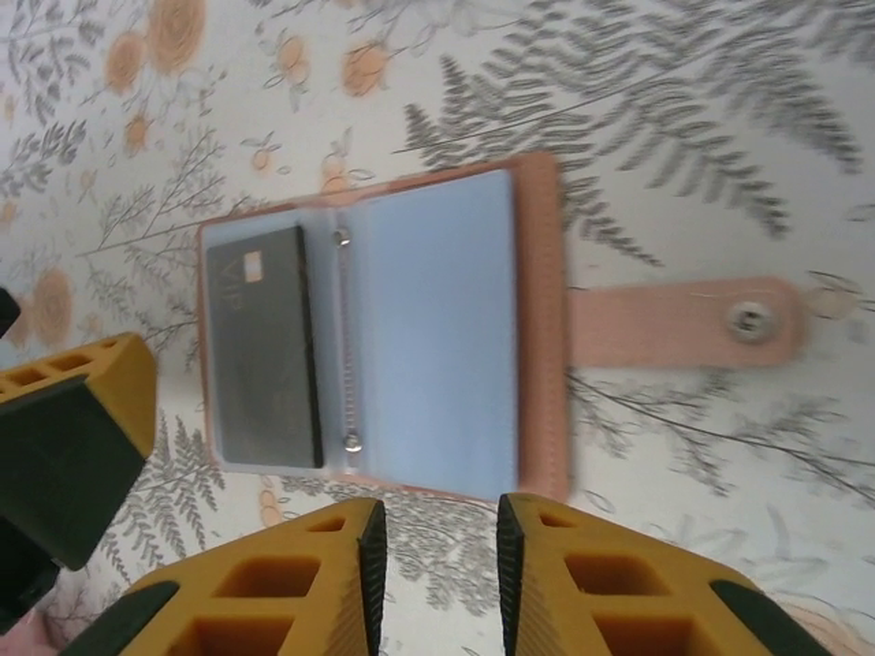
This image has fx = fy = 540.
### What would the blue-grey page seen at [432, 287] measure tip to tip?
10.0 centimeters.

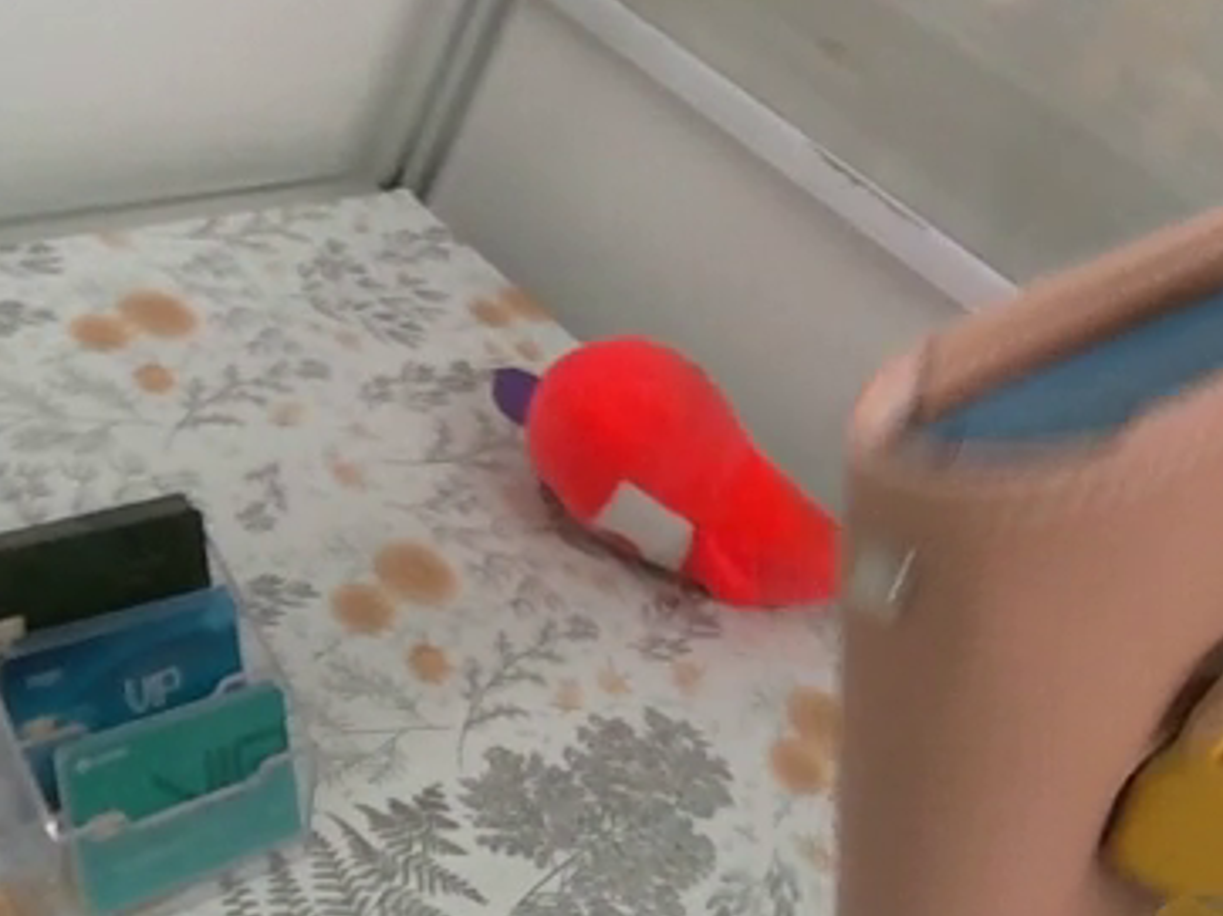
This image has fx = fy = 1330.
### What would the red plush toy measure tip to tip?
16.5 centimeters.

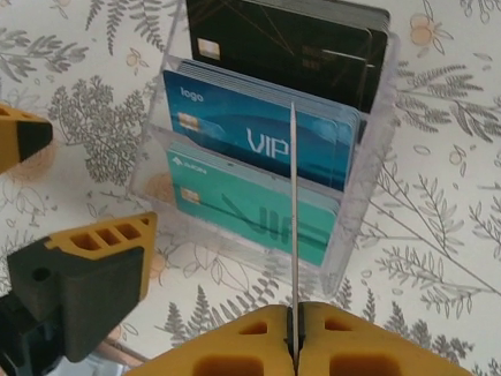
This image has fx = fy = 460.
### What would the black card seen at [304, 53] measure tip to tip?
8.8 centimeters.

